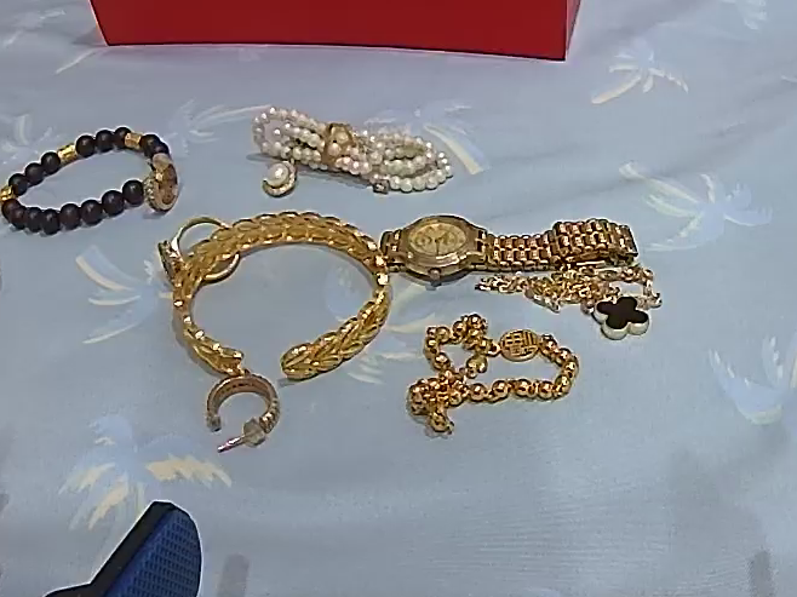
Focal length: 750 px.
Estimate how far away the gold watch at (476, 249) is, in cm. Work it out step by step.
Actual span ≈ 7.2 cm
Edge pixels: (382, 249), (637, 249)
Span in the image = 637 − 382 = 255 px
Depth = focal length × actual span / span in the image = 750 × 7.2 / 255 = 21.2 cm
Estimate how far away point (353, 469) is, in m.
0.161
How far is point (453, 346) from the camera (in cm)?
18.7
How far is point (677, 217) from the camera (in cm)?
22.5
